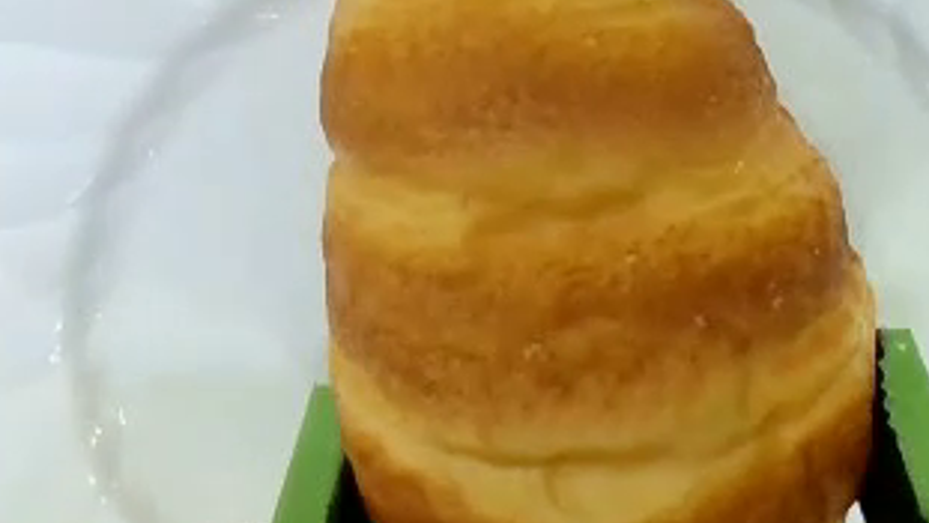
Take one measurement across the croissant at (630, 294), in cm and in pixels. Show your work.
True span ≈ 6.1 cm
Edges: (327, 294), (870, 294)
Span in pixels = 870 - 327 = 543 px
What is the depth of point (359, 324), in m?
0.108
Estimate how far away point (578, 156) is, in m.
0.105
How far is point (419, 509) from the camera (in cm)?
10.8
